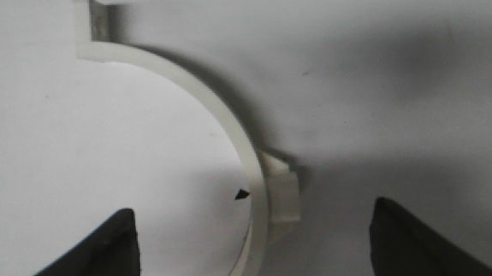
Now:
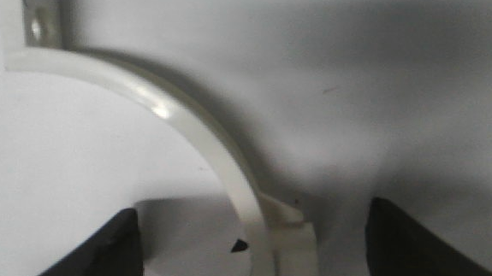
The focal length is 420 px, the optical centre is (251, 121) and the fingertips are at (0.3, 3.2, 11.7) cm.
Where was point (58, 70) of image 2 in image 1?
[113, 57]
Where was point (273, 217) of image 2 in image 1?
[268, 168]
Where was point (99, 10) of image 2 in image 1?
[138, 17]
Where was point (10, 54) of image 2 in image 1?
[80, 46]
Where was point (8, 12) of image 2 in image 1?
[80, 18]
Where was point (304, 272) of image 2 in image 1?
[291, 206]
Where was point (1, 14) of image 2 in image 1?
[74, 19]
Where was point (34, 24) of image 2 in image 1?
[94, 26]
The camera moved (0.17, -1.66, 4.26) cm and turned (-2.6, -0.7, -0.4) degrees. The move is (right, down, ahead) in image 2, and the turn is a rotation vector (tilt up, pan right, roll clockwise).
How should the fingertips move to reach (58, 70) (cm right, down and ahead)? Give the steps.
Same point in image 1: (113, 57)
Lens distortion: small
Corrected for the turn = (113, 57) rotated by (2.6, 0.7, 0.4) degrees = (118, 37)
Parallax in x = 118 - 58 = 60 px
Pixels from centre = 118 - 251 = -133 px
Depth = (focal length * move right - pixels from centre * move ahead) / parallax = (420 * 0.17 - (-133) * 4.26) / 60 = (71.4 - (-566.58)) / 60 = 637.98 / 60 = 10.6 cm
Right of the camera = (x - centre x) * depth / focal length = (58 - 251) * 10.6 / 420 = -4.9 cm
Down from the camera = (y - centre y) * depth / focal length = (70 - 121) * 10.6 / 420 = -1.3 cm
From the fingertips = (right, down, depth) - fingertips = (-4.9, -1.3, 10.6) - (0.3, 3.2, 11.7) = (-5.2, -4.5, -1.1) cm
Between the fingers? no
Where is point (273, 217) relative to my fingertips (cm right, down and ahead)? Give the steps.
Same point in image 1: (268, 168)
Lens distortion: small
Corrected for the turn = (268, 168) rotated by (2.6, 0.7, 0.4) degrees = (273, 149)
Parallax in y = 149 - 217 = -68 px
Pixels from centre = 149 - 121 = 28 px
Depth = (focal length * move down - pixels from centre * move ahead) / parallax = (420 * (-1.66) - 28 * 4.26) / (-68) = (-697.2 - 119.28) / (-68) = -816.48 / (-68) = 12.0 cm
Right of the camera = (x - centre x) * depth / focal length = (273 - 251) * 12.0 / 420 = 0.6 cm
Down from the camera = (y - centre y) * depth / focal length = (217 - 121) * 12.0 / 420 = 2.7 cm
From the fingertips = (right, down, depth) - fingertips = (0.6, 2.7, 12.0) - (0.3, 3.2, 11.7) = (0.3, -0.5, 0.3) cm
Between the fingers? yes
